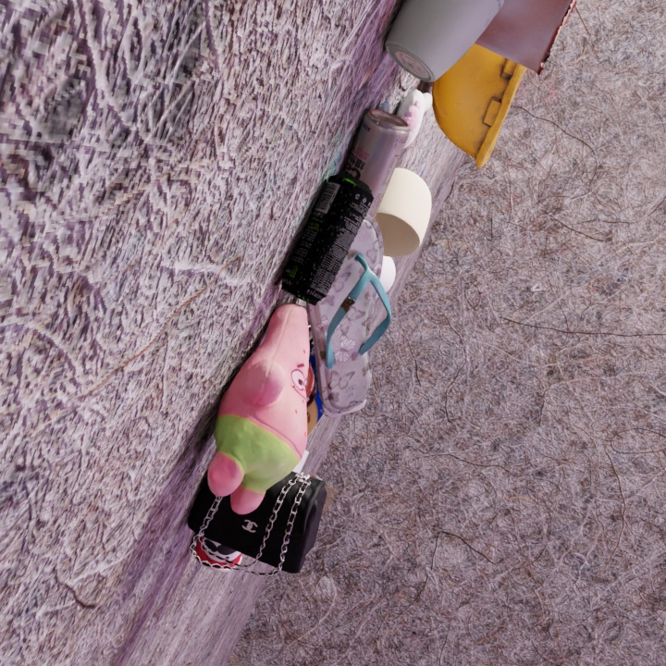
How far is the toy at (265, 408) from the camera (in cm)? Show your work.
Opposite edges: (283, 304), (247, 514)
True span ≈ 22.9 cm
Span in pixels = √((283 - 247)² + (514 - 304)²) = 213 px
Focal length ≈ 850 px
Depth = focal length × true span / span in pixels = 850 × 22.9 / 213 = 91.4 cm
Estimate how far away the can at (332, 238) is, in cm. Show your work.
Opposite edges: (356, 180), (297, 297)
True span ≈ 13.8 cm
Span in pixels = √((356 - 297)² + (297 - 180)²) = 131 px
Depth = focal length × true span / span in pixels = 850 × 13.8 / 131 = 89.5 cm
